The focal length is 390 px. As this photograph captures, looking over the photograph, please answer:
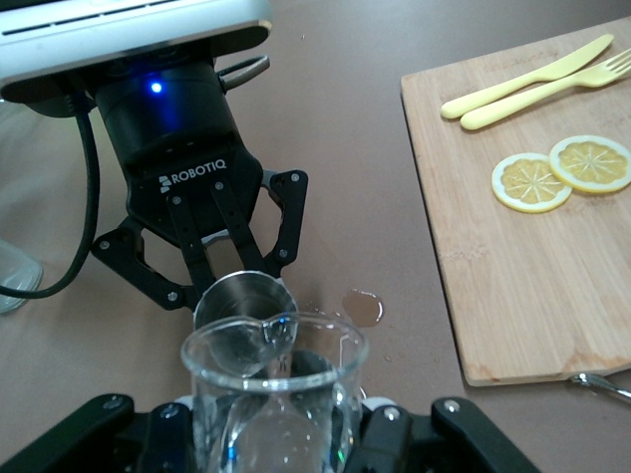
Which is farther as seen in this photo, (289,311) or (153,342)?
(153,342)

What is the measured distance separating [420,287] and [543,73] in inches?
9.44

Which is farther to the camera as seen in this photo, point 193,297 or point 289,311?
point 193,297

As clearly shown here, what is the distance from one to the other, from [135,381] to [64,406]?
0.07m

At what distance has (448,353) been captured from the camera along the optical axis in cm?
27.0

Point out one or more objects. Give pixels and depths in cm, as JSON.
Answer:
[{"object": "small puddle", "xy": [363, 306], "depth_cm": 31.0}]

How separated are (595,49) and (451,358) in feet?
1.06

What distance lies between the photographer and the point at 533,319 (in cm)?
24.9

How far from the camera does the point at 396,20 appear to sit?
53.0 centimetres

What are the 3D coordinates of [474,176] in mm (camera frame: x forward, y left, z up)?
(324, -135, 50)

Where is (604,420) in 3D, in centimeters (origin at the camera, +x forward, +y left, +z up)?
(22.4, -17.0, -10.9)

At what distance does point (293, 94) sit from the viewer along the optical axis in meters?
0.50

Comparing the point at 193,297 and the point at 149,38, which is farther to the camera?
the point at 193,297

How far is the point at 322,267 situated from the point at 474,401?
0.16 meters

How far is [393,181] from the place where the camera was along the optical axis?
372 millimetres

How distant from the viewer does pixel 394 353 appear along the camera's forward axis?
282 millimetres

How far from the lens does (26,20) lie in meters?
0.15

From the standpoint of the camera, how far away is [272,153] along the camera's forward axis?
0.45 m
